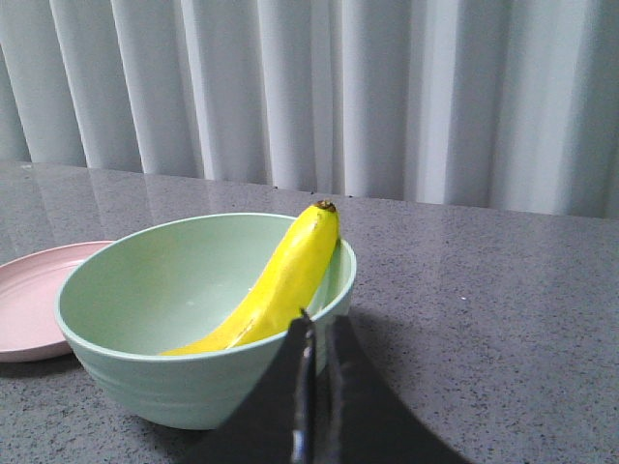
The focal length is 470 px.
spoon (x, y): can't see any spoon
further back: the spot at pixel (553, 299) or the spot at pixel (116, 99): the spot at pixel (116, 99)
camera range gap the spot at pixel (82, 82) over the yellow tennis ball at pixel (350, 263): not in view
